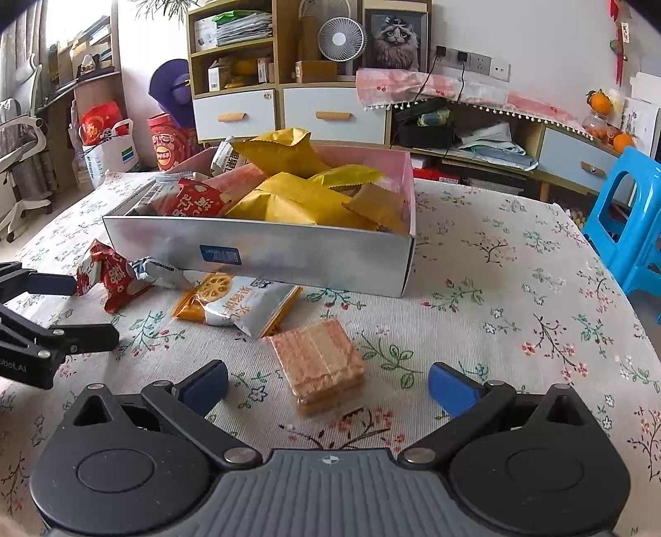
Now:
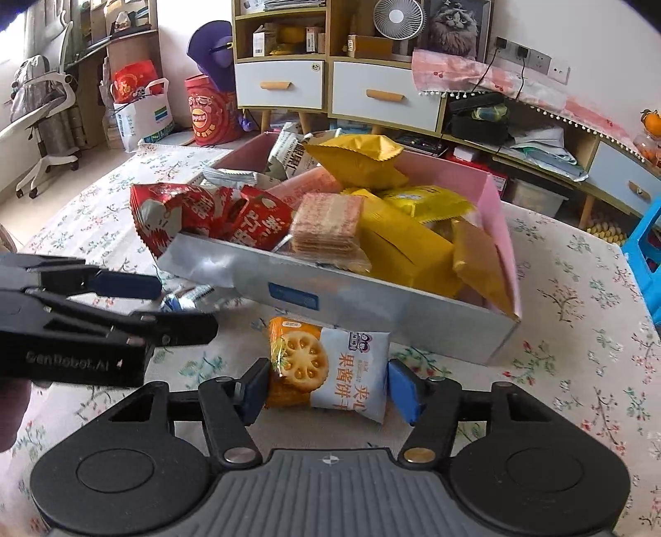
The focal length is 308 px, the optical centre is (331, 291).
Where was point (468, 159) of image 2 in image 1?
[419, 166]
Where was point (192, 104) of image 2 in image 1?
[156, 142]
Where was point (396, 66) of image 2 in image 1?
[342, 86]
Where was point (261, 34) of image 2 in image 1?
[215, 69]
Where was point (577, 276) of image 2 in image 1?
[508, 229]
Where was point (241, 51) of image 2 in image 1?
[198, 87]
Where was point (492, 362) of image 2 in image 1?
[406, 293]
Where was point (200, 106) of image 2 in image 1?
[164, 144]
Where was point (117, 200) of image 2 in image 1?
[88, 219]
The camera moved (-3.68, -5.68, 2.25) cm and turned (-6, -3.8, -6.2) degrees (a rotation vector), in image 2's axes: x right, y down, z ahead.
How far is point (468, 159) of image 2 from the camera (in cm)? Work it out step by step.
Same point in image 1: (419, 166)
Lens distortion: too large to triangulate
Depth ≈ 90.0 cm
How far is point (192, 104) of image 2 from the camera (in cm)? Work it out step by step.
Same point in image 1: (156, 142)
Lens distortion: too large to triangulate
Depth ≈ 112.3 cm
